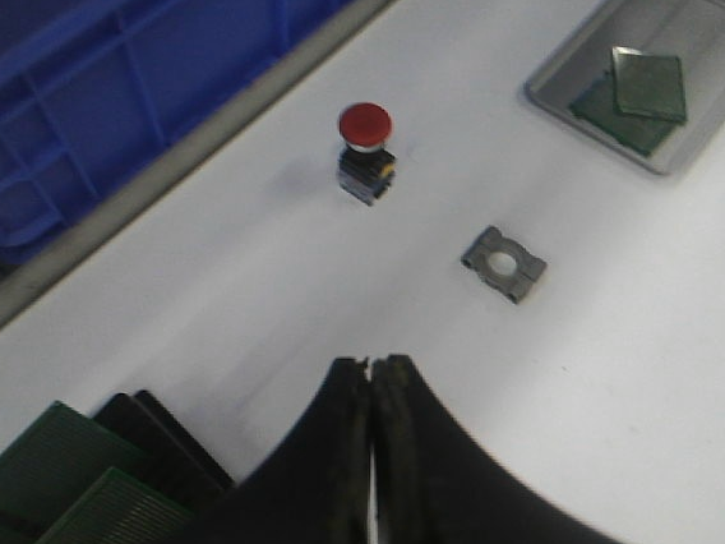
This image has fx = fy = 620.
Prompt: the spot at 77,437 vs the spot at 155,404, which is further away
Tell me briefly.
Response: It's the spot at 155,404.

Prompt: So is the spot at 243,97 further from the camera than 22 centimetres, would you say?
Response: Yep.

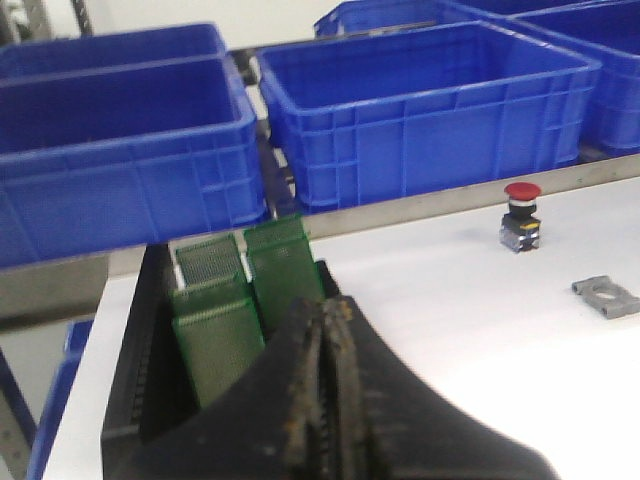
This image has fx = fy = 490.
Prompt: the spot at 233,266 vs the spot at 305,347, which is further away
Tell me briefly.
Response: It's the spot at 233,266.

Prompt: So is the spot at 51,405 further from the camera than 200 centimetres, would you say?
Response: Nope.

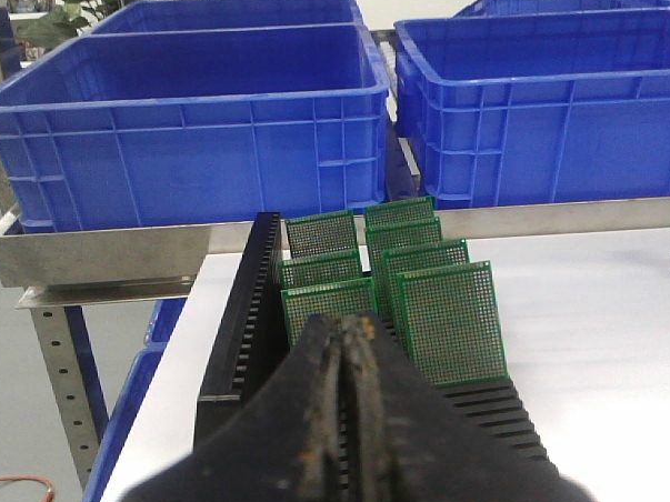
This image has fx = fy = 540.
Prompt: the spot at 661,303 vs the spot at 370,420, which is further away
Tell me briefly.
Response: It's the spot at 661,303.

Prompt: So is the spot at 332,292 further from the camera than 50 centimetres, would you say?
Response: Nope.

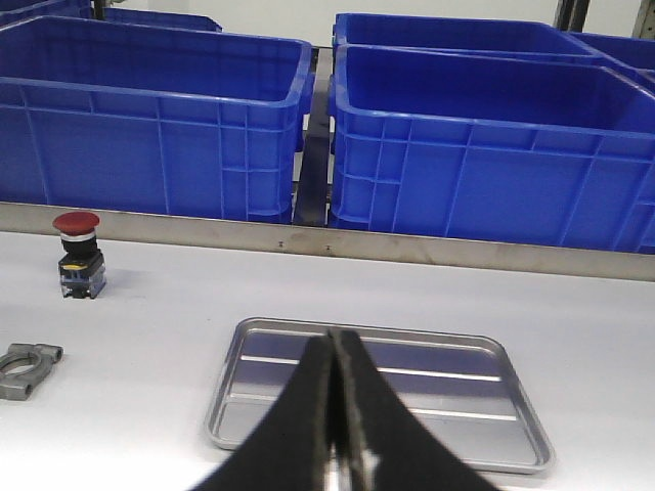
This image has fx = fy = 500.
Prompt: the spot at 53,46 vs the spot at 294,85, which is further away
Tell me briefly.
Response: It's the spot at 53,46.

Prompt: So is the spot at 44,253 further from the camera than 90 centimetres, would you say?
Response: Nope.

